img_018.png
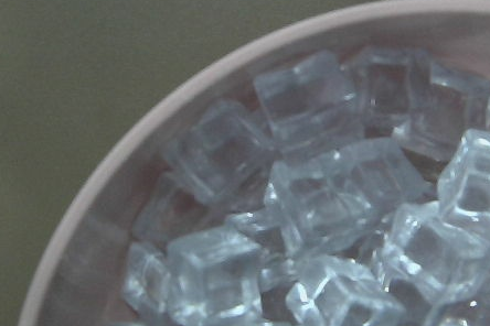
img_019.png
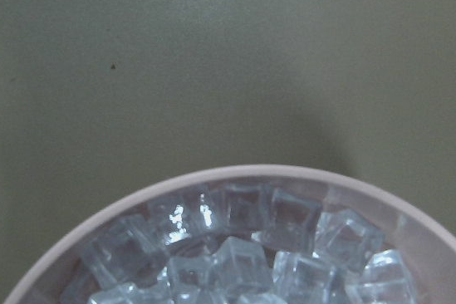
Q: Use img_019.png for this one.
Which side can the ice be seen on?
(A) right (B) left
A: A
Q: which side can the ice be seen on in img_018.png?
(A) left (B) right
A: B
